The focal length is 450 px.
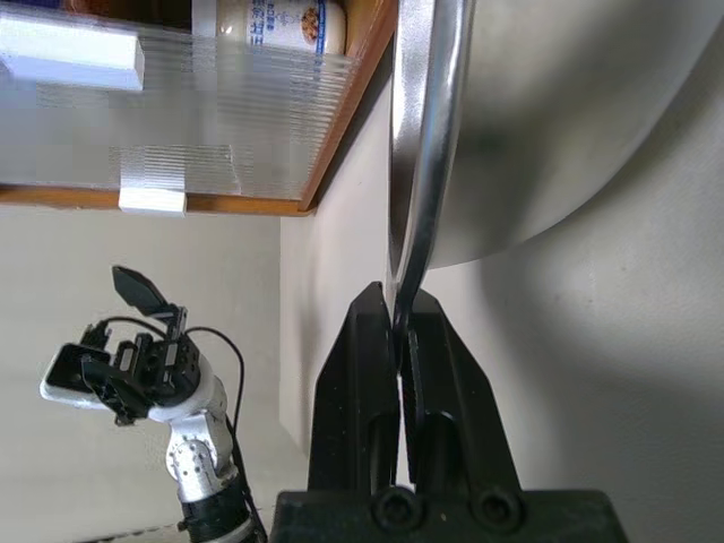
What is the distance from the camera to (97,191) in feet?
1.386

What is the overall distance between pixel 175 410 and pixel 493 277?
1.070 ft

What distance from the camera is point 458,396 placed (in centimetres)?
7.1

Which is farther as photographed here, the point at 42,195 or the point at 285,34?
the point at 42,195

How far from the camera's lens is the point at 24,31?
21.7 centimetres

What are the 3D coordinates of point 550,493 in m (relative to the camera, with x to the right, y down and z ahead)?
(0.026, 0.030, 0.060)

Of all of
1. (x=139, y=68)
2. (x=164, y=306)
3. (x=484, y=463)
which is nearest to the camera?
(x=484, y=463)

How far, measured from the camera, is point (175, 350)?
1.240ft

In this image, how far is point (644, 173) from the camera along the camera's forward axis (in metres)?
0.111

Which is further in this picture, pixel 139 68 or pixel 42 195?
pixel 42 195

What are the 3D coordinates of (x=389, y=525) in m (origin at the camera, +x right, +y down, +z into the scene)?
(0.004, 0.034, 0.059)

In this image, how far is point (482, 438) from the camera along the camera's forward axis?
66 millimetres

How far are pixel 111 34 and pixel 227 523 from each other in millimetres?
413

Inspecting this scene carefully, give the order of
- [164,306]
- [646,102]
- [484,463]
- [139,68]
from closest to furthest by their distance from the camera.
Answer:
[484,463], [646,102], [139,68], [164,306]

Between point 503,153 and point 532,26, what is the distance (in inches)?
0.88

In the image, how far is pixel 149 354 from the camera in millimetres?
365

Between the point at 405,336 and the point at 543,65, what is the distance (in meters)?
0.053

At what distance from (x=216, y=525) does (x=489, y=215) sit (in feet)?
1.439

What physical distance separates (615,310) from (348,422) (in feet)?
0.285

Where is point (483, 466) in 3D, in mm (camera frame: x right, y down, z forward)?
(18, 28, 64)

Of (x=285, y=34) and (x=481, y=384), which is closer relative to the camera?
(x=481, y=384)

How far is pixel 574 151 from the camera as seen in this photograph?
8.9 centimetres

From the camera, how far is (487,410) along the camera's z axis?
70 mm
